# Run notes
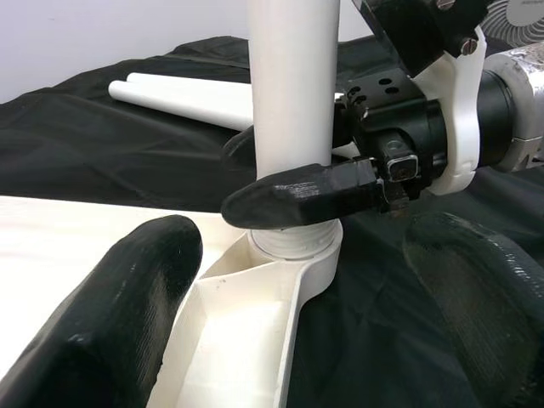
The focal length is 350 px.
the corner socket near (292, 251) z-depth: 0.176 m
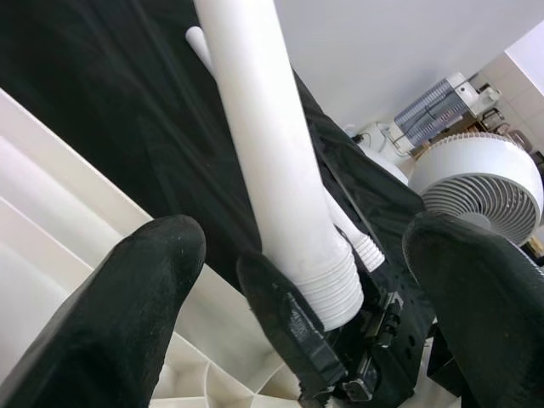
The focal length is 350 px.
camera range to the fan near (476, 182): 0.650 m
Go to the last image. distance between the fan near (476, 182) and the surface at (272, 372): 0.605 m
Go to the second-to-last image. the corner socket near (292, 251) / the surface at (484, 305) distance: 0.112 m
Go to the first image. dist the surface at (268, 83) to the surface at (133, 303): 0.107 m
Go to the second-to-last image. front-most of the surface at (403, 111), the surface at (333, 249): the surface at (403, 111)
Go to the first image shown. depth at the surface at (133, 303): 0.062 m
